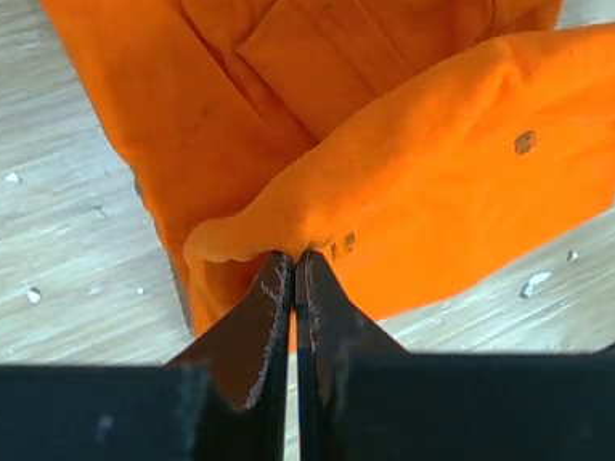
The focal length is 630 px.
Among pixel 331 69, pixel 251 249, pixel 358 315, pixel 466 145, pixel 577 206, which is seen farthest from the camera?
pixel 331 69

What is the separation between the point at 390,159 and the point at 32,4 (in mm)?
152

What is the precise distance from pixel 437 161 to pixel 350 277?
41 millimetres

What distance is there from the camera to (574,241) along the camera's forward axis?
0.41m

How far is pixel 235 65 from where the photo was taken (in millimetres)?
257

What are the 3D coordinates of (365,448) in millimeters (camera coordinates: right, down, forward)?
(3, 11, 33)

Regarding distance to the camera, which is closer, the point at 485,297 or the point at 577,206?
the point at 577,206

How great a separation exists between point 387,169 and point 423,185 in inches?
0.79

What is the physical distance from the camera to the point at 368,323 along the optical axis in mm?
98

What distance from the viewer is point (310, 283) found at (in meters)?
0.12

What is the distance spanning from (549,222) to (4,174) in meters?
0.20

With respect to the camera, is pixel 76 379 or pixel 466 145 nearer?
pixel 76 379

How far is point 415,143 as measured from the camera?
162 mm

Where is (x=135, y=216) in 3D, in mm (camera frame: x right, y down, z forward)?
(-75, -6, 275)

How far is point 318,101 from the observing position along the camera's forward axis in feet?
0.88

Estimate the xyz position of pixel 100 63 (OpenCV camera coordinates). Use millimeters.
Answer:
(-78, -63, 234)

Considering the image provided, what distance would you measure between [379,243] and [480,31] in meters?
0.15

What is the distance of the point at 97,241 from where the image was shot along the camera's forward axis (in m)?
0.27

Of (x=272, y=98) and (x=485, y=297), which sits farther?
(x=485, y=297)

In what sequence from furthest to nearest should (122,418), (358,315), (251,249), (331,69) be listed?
(331,69) → (251,249) → (358,315) → (122,418)

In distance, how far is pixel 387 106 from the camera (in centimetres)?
17.0

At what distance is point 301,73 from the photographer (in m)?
0.26

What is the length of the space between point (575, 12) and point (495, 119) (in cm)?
19.9
